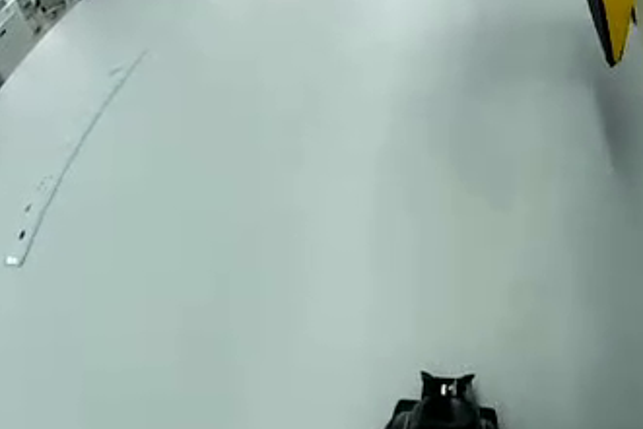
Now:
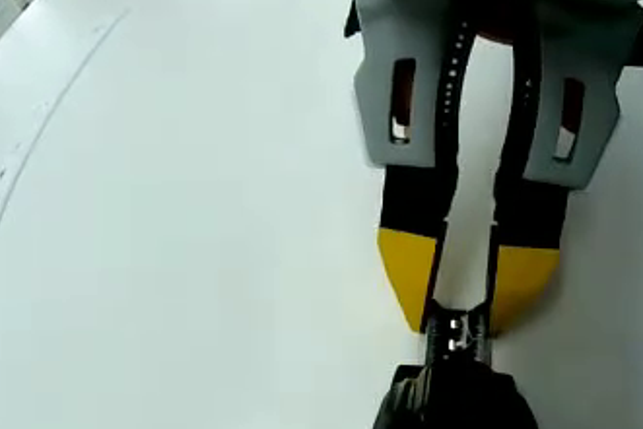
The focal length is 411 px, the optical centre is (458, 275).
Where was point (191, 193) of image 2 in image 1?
[218, 235]
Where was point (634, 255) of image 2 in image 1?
[616, 292]
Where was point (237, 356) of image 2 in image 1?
[265, 382]
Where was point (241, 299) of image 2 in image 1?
[268, 333]
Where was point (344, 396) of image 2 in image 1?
[359, 418]
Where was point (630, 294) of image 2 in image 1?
[611, 327]
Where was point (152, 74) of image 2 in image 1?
[173, 116]
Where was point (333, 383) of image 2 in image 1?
[349, 406]
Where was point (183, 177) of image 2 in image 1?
[210, 220]
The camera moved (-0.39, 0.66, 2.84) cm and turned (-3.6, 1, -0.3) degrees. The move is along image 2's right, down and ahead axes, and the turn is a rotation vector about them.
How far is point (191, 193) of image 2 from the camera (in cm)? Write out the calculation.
In image 1: (218, 235)
Lens distortion: too large to triangulate
Depth ≈ 19.8 cm
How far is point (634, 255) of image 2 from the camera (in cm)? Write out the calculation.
In image 1: (616, 292)
Lens distortion: too large to triangulate
Depth ≈ 20.2 cm
